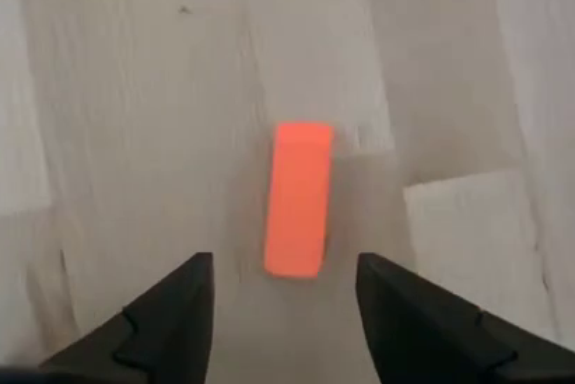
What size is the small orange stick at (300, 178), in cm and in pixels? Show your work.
Physical span ≈ 5.9 cm
Edges: (292, 276), (305, 122)
Span in the image = √((305 - 292)² + (276 - 122)²) = 155 px
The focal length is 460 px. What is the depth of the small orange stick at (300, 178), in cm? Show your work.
Depth = focal length · physical span / span in the image = 460 · 5.9 / 155 = 17.5 cm
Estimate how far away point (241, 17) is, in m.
0.184
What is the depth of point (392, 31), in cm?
17.8
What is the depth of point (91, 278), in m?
0.191
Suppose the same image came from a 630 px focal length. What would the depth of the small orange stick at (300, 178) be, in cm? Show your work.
Depth = focal length · physical span / span in the image = 630 · 5.9 / 155 = 24.0 cm
